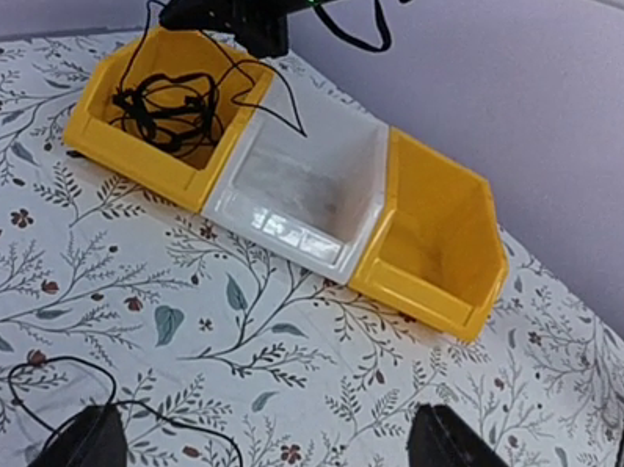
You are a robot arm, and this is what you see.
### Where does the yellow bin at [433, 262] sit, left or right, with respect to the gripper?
right

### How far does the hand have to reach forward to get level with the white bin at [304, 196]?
372 mm

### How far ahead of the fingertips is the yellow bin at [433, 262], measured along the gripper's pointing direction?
344 mm

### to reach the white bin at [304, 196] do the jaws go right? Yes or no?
yes

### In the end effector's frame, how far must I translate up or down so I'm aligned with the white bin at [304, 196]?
down 155 mm

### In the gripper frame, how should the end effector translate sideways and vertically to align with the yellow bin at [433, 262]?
right 160 mm, down 214 mm

